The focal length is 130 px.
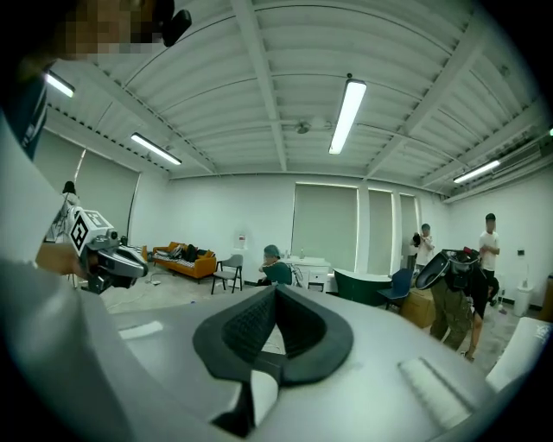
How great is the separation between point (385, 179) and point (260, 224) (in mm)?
3299

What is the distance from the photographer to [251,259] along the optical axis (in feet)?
10.102

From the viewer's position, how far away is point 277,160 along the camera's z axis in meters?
2.915

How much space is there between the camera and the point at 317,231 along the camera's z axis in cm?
300.6

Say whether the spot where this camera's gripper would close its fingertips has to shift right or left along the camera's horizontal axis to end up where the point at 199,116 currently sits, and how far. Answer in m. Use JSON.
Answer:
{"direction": "left", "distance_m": 1.201}

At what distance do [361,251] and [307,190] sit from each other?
6.467ft

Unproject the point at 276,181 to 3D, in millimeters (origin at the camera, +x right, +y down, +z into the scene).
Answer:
(49, -998, 3232)

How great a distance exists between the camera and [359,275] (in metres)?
2.251

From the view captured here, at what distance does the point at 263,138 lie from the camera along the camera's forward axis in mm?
2190

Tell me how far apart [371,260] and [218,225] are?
403.0cm

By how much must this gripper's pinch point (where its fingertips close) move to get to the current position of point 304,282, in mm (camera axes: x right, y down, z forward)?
(585, 1123, 2203)

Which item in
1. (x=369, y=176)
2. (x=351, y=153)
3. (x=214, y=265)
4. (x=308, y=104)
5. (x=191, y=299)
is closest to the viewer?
(x=308, y=104)

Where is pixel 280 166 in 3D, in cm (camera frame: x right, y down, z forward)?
(15.0, -132.1, 300.1)

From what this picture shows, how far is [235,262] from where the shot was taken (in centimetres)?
251.2

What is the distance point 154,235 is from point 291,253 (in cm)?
450.2

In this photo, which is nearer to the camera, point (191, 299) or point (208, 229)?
point (191, 299)

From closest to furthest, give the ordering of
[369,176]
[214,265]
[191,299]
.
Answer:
1. [191,299]
2. [369,176]
3. [214,265]

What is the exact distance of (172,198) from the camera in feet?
12.144

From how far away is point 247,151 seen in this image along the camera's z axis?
2.630m

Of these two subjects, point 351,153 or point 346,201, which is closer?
point 351,153

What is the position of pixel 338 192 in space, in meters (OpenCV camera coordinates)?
(1.607, -0.724, 3.037)

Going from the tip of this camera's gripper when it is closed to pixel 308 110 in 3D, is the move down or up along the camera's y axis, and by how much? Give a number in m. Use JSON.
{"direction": "up", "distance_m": 1.599}

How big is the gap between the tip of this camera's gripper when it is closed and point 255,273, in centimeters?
318.5

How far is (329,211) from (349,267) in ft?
4.790

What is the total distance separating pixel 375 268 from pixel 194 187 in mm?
5527

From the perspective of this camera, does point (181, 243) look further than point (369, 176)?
Yes

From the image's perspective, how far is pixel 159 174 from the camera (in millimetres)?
3326
